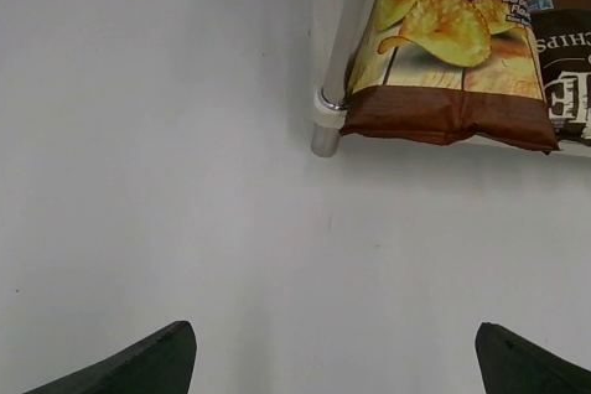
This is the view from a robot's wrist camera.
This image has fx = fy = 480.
How far forward is the bag near (446, 65), measured from the fingertips along where the gripper points?
Options: 0.283 m | 0.498 m
0.283 m
Relative to my fingertips, how far to the side is the bag near (446, 65)?
Options: 0.079 m right | 0.079 m left
0.079 m right
